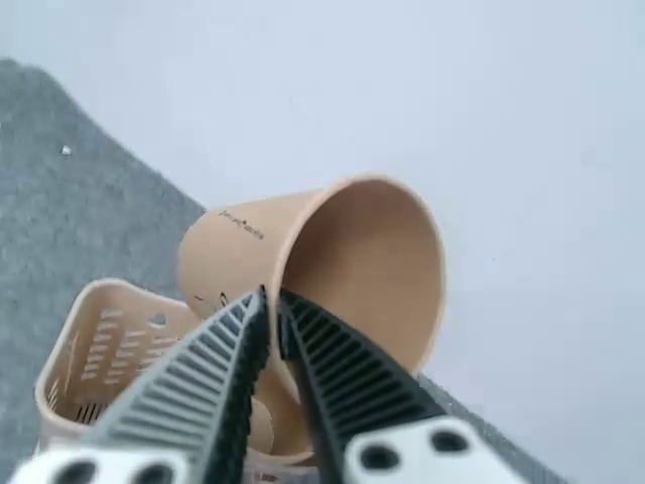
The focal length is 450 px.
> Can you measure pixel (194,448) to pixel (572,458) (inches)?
about 21.7 in
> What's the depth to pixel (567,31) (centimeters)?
about 35.9 cm
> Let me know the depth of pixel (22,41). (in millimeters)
about 483 mm
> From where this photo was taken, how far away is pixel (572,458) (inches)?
about 19.5 in
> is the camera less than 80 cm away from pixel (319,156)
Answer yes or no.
yes
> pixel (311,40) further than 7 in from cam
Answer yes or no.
yes
